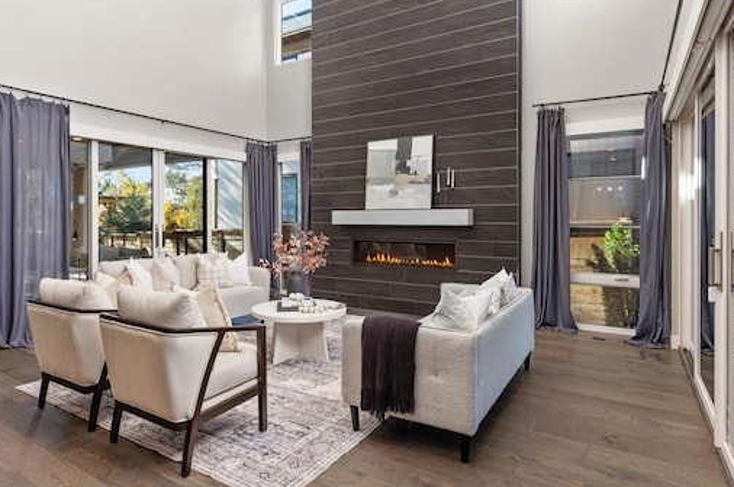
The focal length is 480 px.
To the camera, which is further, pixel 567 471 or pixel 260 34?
pixel 260 34

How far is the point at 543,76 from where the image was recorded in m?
5.54

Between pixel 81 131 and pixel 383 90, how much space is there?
12.0 feet

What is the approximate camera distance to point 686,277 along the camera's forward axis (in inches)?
179

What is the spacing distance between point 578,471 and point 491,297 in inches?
38.6

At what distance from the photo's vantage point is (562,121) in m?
5.33

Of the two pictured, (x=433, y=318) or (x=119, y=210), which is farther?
(x=119, y=210)

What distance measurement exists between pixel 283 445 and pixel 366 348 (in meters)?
0.69

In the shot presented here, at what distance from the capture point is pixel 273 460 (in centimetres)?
248

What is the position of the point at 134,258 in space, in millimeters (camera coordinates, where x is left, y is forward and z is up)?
(2899, 5816, -188)

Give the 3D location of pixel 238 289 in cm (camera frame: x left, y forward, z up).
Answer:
(150, 553, -53)

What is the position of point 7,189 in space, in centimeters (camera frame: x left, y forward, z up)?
(342, 436, 52)

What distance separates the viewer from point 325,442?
2694 millimetres

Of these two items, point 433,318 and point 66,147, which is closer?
point 433,318

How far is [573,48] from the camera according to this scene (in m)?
5.37

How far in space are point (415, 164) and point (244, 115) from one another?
295cm

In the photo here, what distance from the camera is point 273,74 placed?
762cm

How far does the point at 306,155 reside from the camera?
7204 millimetres

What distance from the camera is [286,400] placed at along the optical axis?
3.27 meters

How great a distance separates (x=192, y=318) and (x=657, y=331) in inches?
177

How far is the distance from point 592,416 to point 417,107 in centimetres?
413

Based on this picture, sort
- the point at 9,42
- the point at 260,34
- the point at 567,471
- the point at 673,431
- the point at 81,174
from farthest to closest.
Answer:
the point at 260,34
the point at 81,174
the point at 9,42
the point at 673,431
the point at 567,471

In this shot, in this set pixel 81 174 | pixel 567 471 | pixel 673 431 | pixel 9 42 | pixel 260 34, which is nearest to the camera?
pixel 567 471
